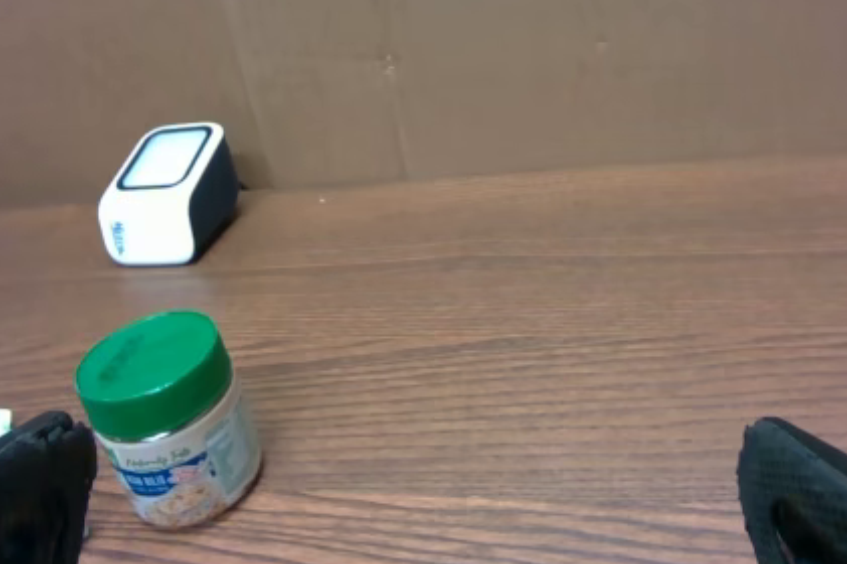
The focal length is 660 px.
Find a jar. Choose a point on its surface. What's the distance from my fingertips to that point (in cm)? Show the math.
Where the fingertips would meet: pixel (427, 448), depth ≈ 9.5 cm
Jar: pixel (159, 391), depth ≈ 27.9 cm
Forward = object depth - fingertip depth = 27.9 - 9.5 = 18.4 cm
Right of the fingertips ≈ -11.5 cm
Down from the fingertips ≈ 4.4 cm
Total distance = sqrt(forward^2 + right^2 + down^2) = sqrt(18.4^2 + (-11.5)^2 + 4.4^2) = 22.1 cm
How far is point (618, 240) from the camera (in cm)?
49.1
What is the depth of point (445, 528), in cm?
29.2
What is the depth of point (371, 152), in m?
0.656
